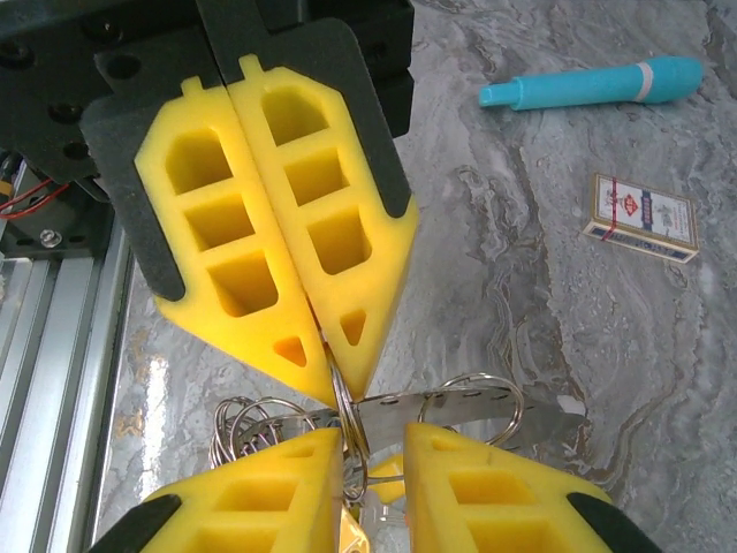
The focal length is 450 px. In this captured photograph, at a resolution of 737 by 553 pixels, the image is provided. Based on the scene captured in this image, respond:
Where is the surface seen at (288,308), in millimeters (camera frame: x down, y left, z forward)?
(6, 15, 82)

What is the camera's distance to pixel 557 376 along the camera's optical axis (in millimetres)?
309

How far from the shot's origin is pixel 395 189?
0.086 metres

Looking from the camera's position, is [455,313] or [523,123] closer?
[455,313]

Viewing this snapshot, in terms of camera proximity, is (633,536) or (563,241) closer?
(633,536)

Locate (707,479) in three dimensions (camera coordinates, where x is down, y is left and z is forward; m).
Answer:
(0.128, -0.213, 0.281)

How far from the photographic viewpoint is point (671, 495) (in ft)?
0.899

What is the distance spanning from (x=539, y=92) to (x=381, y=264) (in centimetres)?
42.8

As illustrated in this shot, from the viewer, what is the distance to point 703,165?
1.441ft

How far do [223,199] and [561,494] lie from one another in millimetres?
72

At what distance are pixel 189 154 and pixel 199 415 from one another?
231 millimetres

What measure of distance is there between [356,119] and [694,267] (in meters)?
0.395

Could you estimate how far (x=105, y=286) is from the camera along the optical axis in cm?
31.7

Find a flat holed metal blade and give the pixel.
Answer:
(449, 403)

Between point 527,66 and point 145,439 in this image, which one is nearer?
point 145,439

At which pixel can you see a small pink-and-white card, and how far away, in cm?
(640, 216), 37.1 cm

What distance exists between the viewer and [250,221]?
0.088 m

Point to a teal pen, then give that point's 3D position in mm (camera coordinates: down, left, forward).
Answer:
(593,83), at (-193, -223, 445)

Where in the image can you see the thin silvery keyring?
(349, 427)

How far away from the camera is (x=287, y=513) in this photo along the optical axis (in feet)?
0.198

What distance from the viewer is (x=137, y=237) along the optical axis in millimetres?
80
